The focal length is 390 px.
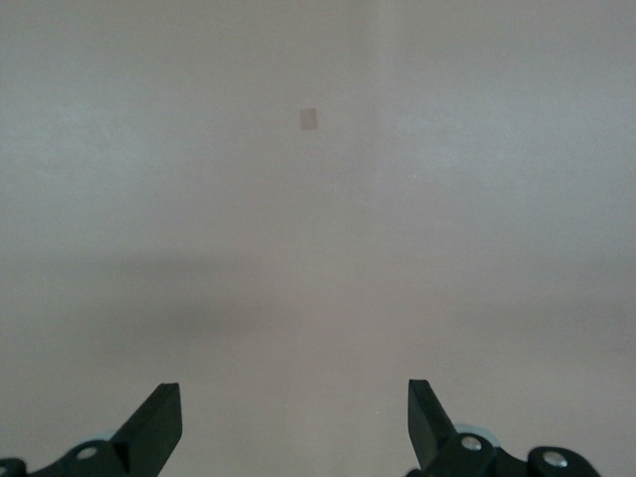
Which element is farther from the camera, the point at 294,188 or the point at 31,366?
the point at 31,366

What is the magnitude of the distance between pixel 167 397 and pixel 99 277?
0.535 metres

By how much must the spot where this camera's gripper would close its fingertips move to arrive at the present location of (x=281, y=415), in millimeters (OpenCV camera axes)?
(-54, 220, 462)

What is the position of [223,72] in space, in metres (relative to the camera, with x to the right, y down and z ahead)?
(-0.140, -0.244, 0.546)

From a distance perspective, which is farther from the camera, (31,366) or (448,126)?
(31,366)

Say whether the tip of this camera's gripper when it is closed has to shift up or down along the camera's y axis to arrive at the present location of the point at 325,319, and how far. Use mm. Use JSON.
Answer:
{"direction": "down", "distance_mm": 57}

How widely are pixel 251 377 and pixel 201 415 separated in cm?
10.9

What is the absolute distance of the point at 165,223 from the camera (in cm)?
57.9

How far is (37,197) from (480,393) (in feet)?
2.470

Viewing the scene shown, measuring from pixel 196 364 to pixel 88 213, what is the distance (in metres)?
0.284

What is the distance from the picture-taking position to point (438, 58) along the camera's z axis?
21.41 inches

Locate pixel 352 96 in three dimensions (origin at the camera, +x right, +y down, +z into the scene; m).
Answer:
(0.045, -0.210, 0.552)

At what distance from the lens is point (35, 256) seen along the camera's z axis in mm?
584

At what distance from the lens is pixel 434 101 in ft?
1.816

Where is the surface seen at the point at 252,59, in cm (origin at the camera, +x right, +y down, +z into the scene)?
(-9.7, -26.1, 54.4)

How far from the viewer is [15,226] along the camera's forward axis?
0.576 metres

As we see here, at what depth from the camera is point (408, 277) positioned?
593mm

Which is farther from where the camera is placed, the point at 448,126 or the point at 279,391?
the point at 279,391

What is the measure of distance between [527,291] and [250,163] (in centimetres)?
46.7

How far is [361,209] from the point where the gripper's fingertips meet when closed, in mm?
433

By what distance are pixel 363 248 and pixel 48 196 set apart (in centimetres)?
47.9

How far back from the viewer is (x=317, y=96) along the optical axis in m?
0.552

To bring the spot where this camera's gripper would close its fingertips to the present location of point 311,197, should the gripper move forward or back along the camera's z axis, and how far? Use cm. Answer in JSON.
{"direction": "forward", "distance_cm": 41.0}

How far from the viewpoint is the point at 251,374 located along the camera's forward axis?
0.615m

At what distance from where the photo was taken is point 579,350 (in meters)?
0.610
